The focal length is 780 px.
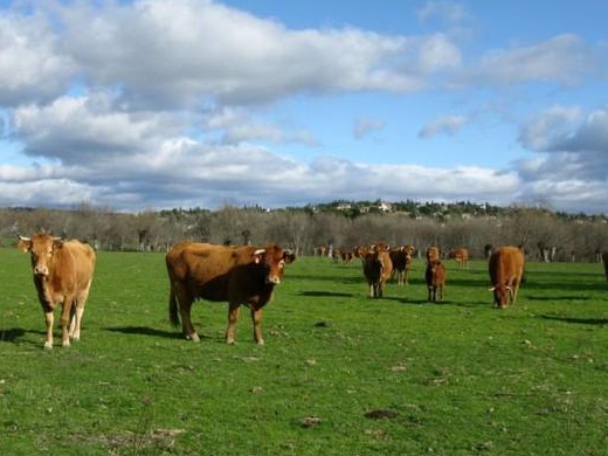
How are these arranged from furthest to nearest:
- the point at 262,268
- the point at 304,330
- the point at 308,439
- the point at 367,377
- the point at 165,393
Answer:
the point at 304,330 → the point at 262,268 → the point at 367,377 → the point at 165,393 → the point at 308,439

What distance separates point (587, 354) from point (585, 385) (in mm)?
3777

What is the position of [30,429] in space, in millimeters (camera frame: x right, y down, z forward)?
(-3246, 2403, 9102)

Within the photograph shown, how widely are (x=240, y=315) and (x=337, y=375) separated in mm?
10126

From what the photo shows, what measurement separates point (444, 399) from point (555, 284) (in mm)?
35992

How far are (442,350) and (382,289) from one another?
16.4 meters

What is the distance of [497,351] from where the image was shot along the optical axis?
17.4m

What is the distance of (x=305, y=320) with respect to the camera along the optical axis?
2240 centimetres

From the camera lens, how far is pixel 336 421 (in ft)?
33.8

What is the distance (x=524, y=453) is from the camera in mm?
9249

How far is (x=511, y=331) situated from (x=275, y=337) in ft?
22.2

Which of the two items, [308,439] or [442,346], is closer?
[308,439]

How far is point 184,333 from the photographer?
17.8 m

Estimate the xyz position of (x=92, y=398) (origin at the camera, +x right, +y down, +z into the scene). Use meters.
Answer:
(-2.99, 2.42, 10.92)

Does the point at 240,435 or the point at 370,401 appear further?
the point at 370,401

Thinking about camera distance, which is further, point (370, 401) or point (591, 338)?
point (591, 338)

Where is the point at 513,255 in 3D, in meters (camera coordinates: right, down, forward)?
(7.73, 1.01, 29.67)

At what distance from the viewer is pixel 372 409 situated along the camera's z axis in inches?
434

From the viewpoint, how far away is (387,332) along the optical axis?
20.3m

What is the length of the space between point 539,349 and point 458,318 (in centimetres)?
654

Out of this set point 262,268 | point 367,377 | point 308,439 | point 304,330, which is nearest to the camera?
point 308,439

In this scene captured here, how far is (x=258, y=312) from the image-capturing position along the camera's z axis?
17630 millimetres

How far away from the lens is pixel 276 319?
22469mm
